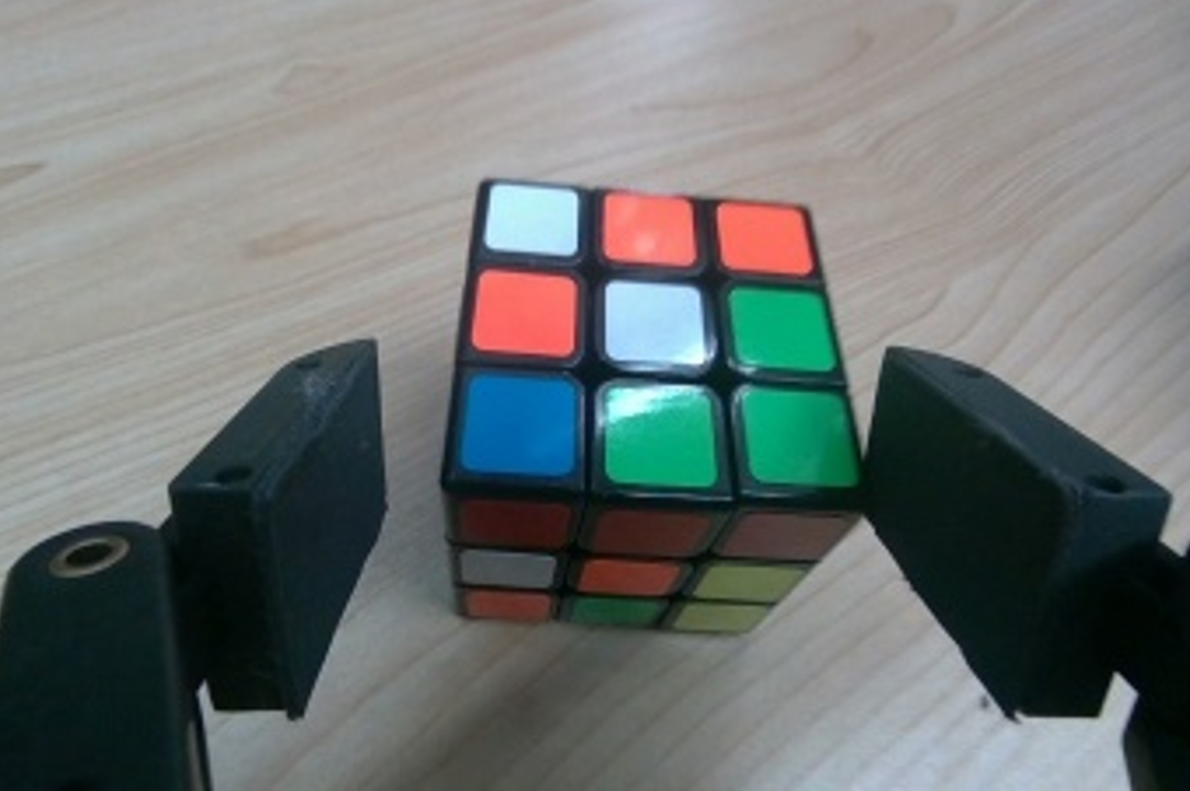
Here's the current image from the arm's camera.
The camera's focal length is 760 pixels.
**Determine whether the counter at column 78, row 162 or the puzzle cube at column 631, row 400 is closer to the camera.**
The puzzle cube is closer to the camera.

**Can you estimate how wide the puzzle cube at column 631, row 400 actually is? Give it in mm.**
51 mm

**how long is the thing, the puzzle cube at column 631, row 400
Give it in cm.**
Looks like 7.3 cm.

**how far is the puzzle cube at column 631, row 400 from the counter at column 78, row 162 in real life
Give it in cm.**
It comes to 17.4 cm.

